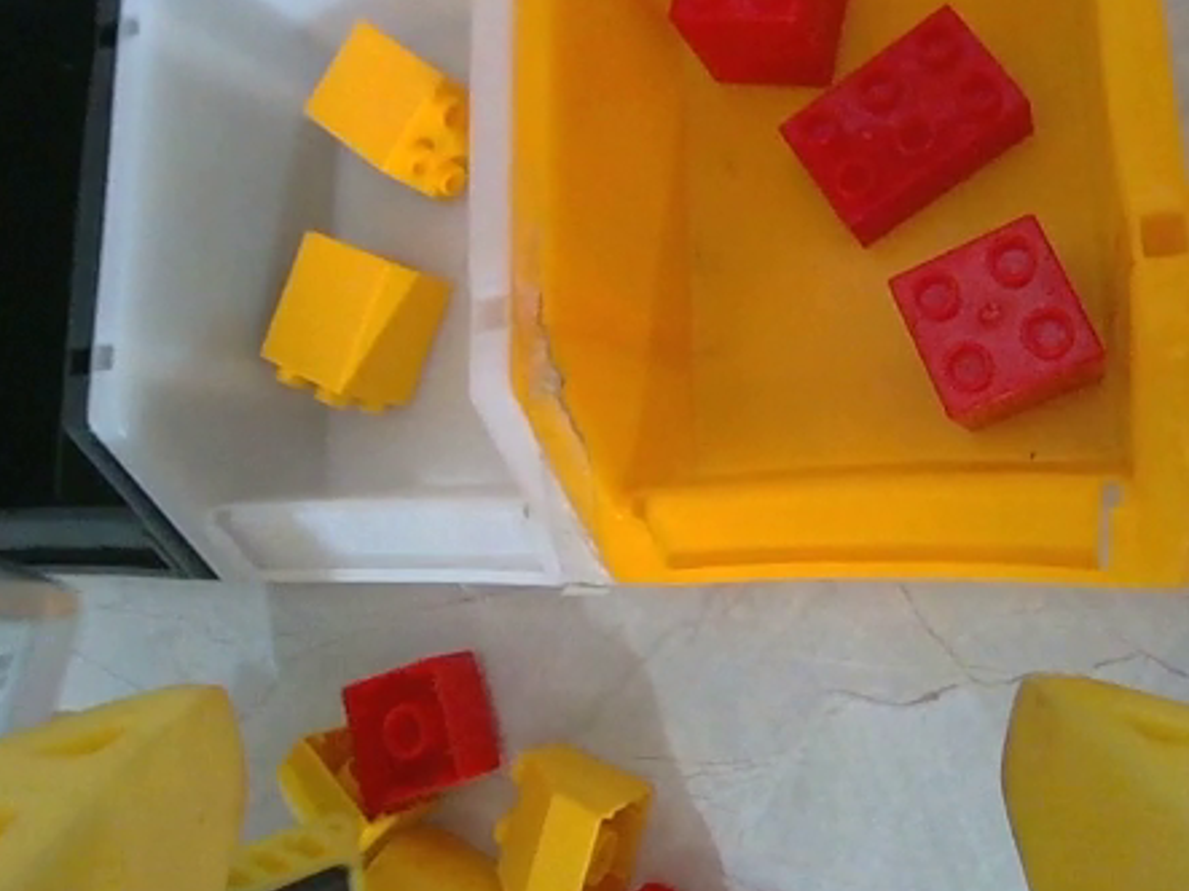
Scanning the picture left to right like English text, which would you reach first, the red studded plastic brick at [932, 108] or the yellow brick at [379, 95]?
The yellow brick
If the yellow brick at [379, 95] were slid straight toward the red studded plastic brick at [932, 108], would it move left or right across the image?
Right
